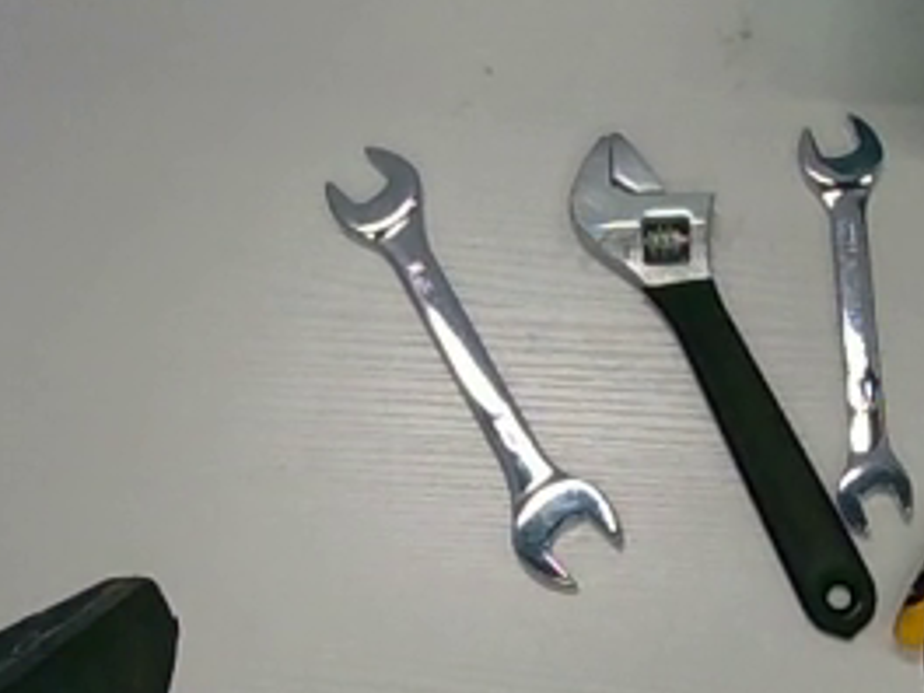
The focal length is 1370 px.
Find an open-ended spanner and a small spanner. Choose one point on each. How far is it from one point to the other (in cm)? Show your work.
Open-ended spanner: at (838, 180), depth ~ 48.2 cm
Small spanner: at (551, 502), depth ~ 45.8 cm
Offset in the image plane ~ 15.1 cm
Depth offset = 48.2 - 45.8 = 2.4 cm
Distance = sqrt(offset in the image plane**2 + depth offset**2) = sqrt(15.1**2 + 2.4**2) = 15.3 cm
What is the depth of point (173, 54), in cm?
50.6
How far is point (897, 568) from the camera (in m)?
0.449
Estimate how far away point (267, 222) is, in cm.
48.7
